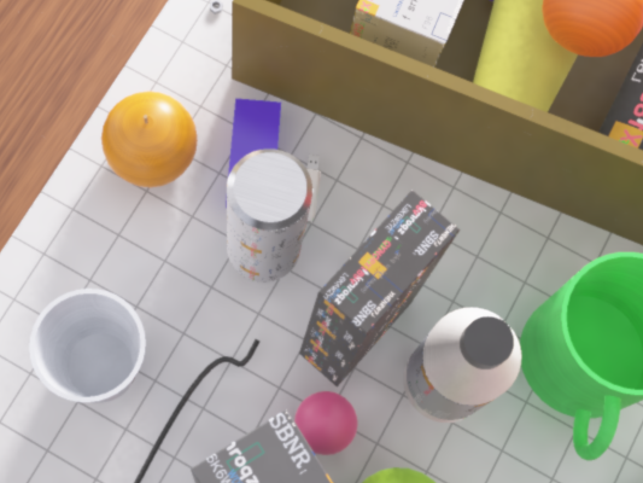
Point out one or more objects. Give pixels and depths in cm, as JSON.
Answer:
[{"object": "bottle", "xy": [462, 365], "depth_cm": 68.3}, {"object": "can", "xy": [267, 214], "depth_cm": 68.7}, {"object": "cup", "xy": [87, 345], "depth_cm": 78.5}]

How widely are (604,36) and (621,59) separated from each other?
0.445 feet

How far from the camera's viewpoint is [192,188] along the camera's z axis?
82.8cm

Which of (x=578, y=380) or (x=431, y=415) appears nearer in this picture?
(x=578, y=380)

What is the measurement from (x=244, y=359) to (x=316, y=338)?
0.293 ft

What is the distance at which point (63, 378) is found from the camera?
0.758 meters

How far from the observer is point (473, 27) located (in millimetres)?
881

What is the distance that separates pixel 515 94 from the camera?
795 millimetres

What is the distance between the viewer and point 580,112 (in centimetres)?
86.7

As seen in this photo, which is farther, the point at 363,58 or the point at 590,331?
the point at 590,331

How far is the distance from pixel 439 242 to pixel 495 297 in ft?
0.638

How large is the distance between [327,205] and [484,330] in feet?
0.667

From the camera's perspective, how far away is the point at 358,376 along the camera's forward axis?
79.8 cm

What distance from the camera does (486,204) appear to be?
84.3cm

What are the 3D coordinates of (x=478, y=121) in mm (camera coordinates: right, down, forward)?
(105, -80, 762)

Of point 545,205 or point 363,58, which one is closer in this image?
point 363,58

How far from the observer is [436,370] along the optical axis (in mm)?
700

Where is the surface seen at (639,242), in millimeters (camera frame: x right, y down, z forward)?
(233, 0, 839)
